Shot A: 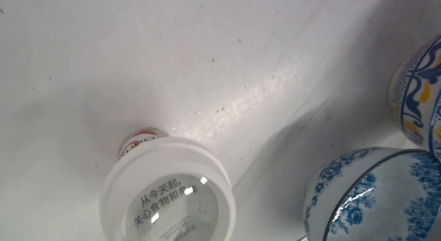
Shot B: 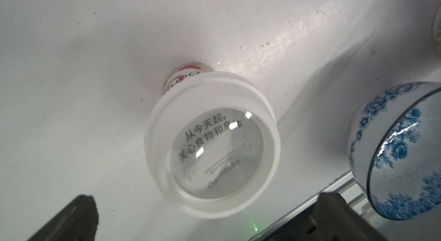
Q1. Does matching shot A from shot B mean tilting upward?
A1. Yes.

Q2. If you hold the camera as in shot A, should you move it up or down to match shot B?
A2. Down.

